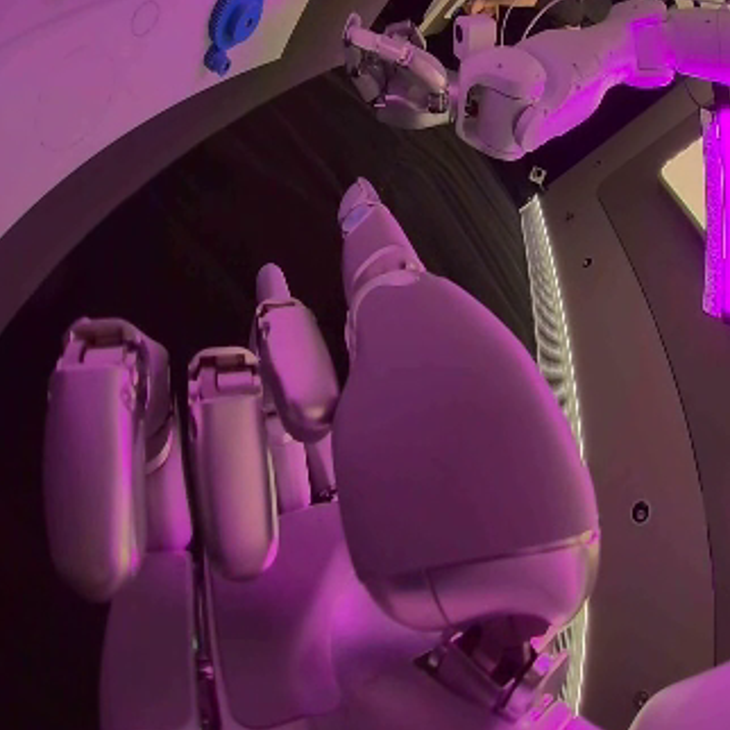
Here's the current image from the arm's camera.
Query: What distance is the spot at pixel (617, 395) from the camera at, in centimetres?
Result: Approximately 120.5 cm
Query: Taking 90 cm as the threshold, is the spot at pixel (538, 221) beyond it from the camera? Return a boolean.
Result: True
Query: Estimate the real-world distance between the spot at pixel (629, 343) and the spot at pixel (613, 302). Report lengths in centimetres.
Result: Approximately 27.1 cm
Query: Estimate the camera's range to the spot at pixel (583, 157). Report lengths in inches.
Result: Approximately 83.5 in
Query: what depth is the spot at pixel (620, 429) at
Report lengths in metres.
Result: Approximately 1.131 m
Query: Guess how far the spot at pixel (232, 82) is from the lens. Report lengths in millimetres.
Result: Approximately 282 mm
